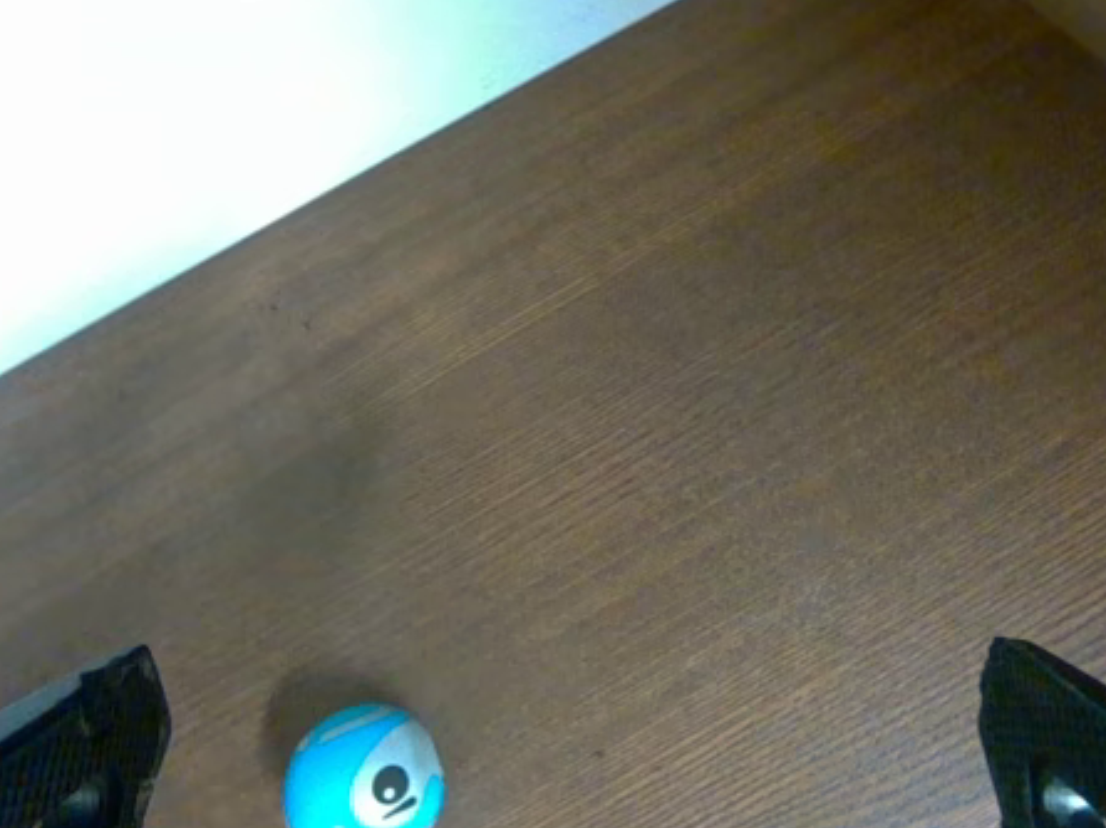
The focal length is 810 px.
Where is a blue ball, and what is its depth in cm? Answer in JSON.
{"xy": [368, 787], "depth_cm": 28.1}
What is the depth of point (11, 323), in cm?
43.7
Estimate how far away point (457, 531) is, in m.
0.373
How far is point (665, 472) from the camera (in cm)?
36.8
